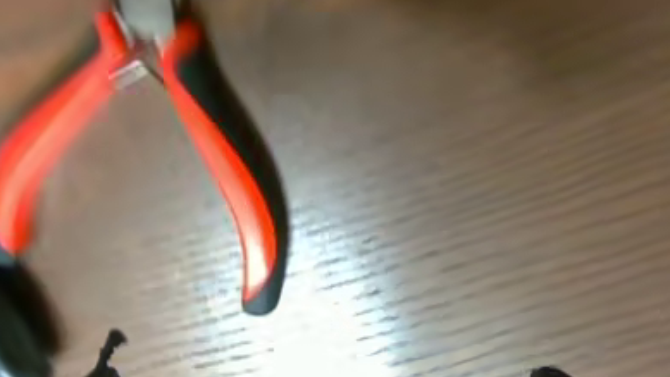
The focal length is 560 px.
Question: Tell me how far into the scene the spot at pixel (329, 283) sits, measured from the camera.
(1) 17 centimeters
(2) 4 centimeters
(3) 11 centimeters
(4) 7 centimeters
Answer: (1) 17 centimeters

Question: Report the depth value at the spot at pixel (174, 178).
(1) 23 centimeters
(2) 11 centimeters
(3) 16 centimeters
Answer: (3) 16 centimeters

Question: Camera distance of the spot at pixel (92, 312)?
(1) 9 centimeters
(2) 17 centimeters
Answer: (2) 17 centimeters

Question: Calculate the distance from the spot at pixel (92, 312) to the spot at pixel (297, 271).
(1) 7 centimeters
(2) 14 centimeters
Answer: (1) 7 centimeters

